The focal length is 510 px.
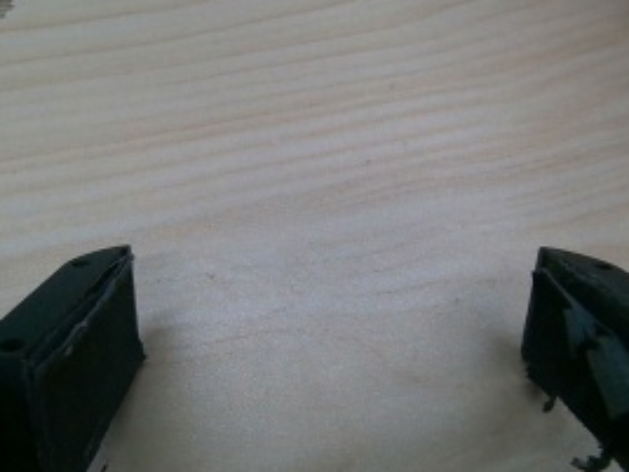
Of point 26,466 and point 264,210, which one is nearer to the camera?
point 26,466

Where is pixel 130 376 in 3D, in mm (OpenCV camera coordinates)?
(-36, 27, 95)

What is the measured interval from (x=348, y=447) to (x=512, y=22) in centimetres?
15.5

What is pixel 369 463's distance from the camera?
4.87 inches

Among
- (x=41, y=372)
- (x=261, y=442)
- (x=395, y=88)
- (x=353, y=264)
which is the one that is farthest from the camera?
(x=395, y=88)

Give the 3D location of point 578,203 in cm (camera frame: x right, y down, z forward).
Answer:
(7.9, -1.0, 15.7)

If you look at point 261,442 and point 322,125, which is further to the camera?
point 322,125

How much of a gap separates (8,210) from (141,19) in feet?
0.27

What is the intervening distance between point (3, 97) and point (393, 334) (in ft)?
0.47

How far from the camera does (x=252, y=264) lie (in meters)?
0.14

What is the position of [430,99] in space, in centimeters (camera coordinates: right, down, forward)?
(3.8, -4.4, 16.9)

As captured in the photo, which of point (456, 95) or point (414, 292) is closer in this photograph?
point (414, 292)

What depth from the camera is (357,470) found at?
0.12 metres

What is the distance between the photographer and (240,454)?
0.402 ft

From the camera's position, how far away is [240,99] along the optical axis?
16.5 centimetres

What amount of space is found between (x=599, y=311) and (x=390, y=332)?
0.06m

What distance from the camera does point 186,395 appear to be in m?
0.13

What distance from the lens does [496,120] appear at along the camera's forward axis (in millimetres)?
167

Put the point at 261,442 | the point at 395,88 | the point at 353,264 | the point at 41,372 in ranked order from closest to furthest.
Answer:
the point at 41,372
the point at 261,442
the point at 353,264
the point at 395,88

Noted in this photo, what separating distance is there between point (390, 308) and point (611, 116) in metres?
0.10

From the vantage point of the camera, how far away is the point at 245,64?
0.17m

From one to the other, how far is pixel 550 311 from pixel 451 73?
10.4 cm

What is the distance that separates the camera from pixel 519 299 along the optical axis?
144mm
